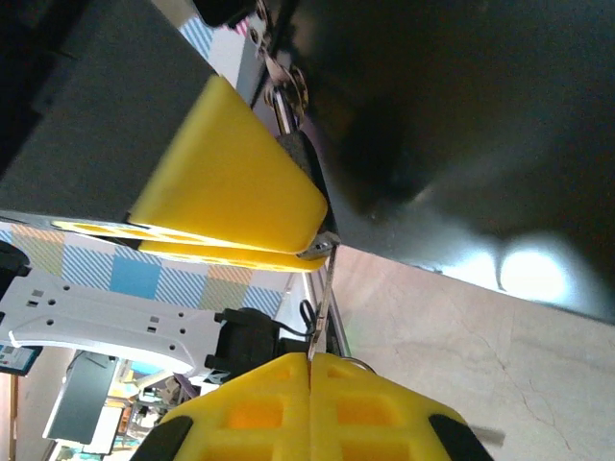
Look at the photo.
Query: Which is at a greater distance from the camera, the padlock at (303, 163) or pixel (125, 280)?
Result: Pixel (125, 280)
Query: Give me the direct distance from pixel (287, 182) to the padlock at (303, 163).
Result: 0.4 inches
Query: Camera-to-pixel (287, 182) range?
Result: 3.3 inches
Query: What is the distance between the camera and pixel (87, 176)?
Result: 3.0 inches
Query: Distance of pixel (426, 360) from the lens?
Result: 11.5 inches
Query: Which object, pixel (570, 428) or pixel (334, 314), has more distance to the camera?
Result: Pixel (334, 314)
